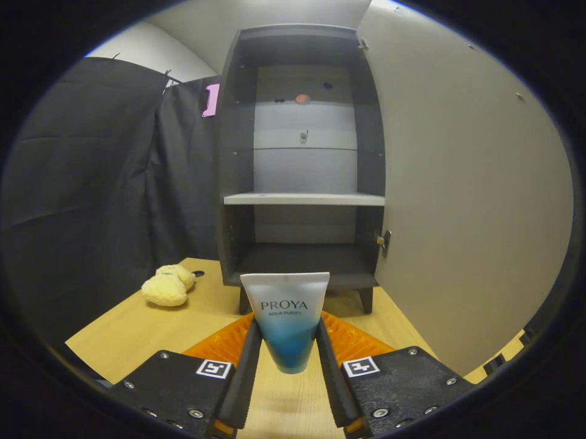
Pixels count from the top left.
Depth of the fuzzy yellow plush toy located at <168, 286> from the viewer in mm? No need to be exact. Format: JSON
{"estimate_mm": 411}
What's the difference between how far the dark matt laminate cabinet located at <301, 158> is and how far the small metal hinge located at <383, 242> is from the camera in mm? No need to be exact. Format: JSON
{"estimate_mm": 253}
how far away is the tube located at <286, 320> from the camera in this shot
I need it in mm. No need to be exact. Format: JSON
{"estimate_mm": 107}
